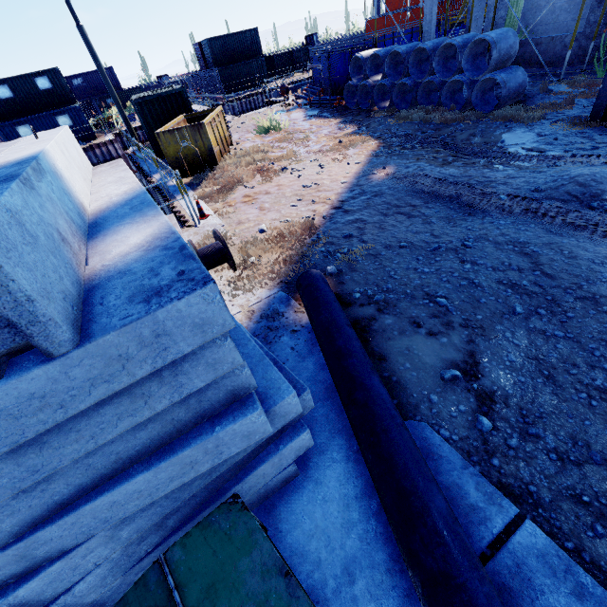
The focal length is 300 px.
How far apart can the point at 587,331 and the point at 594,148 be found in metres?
6.60

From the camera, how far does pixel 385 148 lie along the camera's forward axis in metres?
10.4

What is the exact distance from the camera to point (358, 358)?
331 centimetres

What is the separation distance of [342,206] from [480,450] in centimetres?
590

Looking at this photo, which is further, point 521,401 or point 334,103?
point 334,103

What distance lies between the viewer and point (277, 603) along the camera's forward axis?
1.69 m

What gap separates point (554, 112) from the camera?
9.43m

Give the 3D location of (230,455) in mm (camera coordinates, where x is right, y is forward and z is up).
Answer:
(-479, 2004, -1005)

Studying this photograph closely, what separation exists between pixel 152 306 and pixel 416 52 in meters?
15.8

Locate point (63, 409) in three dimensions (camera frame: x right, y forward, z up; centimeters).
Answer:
(-104, 131, -46)

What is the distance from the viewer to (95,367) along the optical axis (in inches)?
51.1

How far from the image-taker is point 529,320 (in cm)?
379

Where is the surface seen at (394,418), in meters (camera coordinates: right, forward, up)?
(0.82, 2.76, -1.05)

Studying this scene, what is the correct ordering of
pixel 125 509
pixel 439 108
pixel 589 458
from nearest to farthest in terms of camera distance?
pixel 125 509, pixel 589 458, pixel 439 108

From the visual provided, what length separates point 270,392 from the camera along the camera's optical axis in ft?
7.63

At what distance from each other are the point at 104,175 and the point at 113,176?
22cm

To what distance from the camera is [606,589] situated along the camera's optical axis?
2.09 m

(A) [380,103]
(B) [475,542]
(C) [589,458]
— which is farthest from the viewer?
(A) [380,103]

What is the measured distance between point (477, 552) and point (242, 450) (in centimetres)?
196

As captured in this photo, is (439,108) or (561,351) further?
(439,108)

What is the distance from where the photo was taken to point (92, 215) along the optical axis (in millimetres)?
2486

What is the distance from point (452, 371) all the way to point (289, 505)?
2.20 metres

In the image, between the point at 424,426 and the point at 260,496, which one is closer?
the point at 260,496
